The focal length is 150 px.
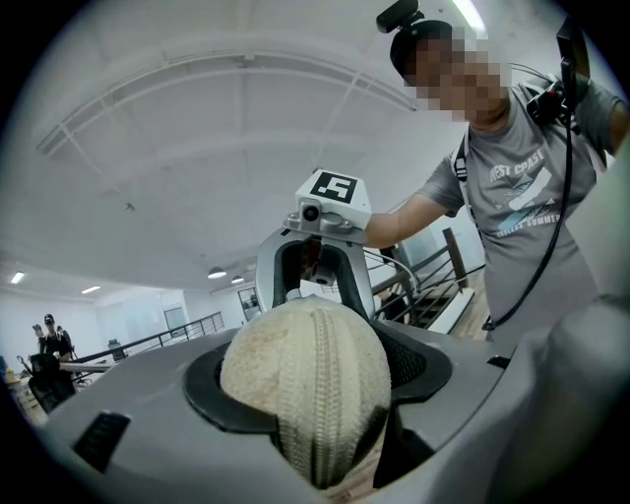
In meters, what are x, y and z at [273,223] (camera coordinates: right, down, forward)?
(-1.830, -1.024, 5.457)

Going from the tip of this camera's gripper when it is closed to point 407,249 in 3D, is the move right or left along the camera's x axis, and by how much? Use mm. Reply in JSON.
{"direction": "right", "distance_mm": 3476}

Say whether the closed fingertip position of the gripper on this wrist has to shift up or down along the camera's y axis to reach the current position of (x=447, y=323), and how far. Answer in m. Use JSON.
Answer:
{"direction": "down", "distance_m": 1.023}

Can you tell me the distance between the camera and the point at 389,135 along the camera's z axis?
283.1 cm

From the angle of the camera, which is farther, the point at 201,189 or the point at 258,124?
the point at 201,189

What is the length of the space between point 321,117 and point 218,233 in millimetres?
4796

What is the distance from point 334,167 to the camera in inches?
145.60

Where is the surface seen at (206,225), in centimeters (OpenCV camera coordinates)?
(-369.5, -80.0, 404.8)

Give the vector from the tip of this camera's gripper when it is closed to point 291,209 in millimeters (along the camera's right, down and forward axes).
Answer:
(-1033, -1510, 4917)

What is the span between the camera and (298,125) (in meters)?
2.267

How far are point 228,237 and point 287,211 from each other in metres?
2.524

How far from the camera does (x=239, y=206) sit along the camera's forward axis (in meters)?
3.942

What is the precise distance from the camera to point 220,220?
416.2 cm

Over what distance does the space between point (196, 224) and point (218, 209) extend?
1027 mm

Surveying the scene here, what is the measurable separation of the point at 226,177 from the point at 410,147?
417.5 centimetres

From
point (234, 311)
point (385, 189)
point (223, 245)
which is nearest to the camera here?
point (385, 189)

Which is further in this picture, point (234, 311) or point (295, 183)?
point (234, 311)

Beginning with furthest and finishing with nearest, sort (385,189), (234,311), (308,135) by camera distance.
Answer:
(234,311), (385,189), (308,135)

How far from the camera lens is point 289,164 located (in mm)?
3233

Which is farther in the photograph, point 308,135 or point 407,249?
point 407,249

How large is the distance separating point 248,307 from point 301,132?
30.847 ft

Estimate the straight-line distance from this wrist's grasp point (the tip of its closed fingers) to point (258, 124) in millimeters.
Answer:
3129

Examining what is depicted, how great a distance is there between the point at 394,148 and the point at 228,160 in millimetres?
3690

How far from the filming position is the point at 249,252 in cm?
685.9

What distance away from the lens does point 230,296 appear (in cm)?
823.6

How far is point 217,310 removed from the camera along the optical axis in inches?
292.07

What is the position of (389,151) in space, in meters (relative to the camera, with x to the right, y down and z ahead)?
(1.646, -2.419, 3.018)
